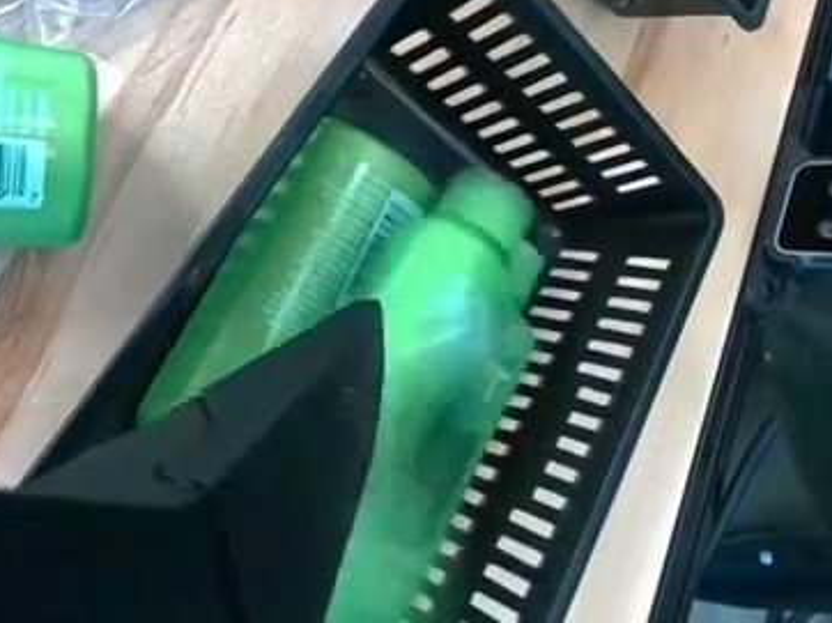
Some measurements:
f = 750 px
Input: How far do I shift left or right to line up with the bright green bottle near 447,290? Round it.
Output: 2cm to the left or so.
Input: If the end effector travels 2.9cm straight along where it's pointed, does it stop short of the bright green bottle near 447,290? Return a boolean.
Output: true
